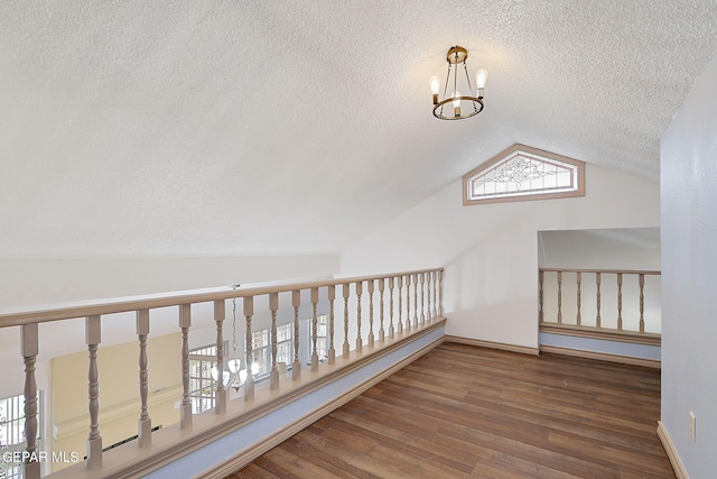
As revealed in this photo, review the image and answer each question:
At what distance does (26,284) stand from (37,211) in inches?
35.3

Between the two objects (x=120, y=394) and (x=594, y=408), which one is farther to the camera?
(x=120, y=394)

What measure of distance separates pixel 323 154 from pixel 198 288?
2297mm

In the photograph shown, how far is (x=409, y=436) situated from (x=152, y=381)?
5.88 m

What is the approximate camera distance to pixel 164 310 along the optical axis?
179 inches

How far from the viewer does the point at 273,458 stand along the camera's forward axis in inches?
78.9

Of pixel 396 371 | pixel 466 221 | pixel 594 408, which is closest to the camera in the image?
pixel 594 408

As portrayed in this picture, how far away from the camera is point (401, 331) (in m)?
3.70

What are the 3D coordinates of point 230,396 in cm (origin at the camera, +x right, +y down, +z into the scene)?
(-234, 286, 617)

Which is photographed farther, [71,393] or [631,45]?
[71,393]

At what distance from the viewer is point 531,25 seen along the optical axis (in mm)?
1640

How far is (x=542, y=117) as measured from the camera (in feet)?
9.32

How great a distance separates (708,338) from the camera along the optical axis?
1.42 m

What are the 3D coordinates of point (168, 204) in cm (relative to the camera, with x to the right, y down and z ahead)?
(-151, -28, 269)

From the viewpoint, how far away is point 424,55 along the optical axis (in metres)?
2.18

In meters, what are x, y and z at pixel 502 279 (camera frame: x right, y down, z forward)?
(1.76, 0.49, 4.14)

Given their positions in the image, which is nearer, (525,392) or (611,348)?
(525,392)

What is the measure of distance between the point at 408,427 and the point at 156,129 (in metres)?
2.50

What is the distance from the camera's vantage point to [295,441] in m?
2.18

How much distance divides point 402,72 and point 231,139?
1.27 m

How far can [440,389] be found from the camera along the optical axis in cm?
295

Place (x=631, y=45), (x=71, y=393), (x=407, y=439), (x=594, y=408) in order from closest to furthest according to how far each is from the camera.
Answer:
(x=631, y=45), (x=407, y=439), (x=594, y=408), (x=71, y=393)

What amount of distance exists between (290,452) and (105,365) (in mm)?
5523
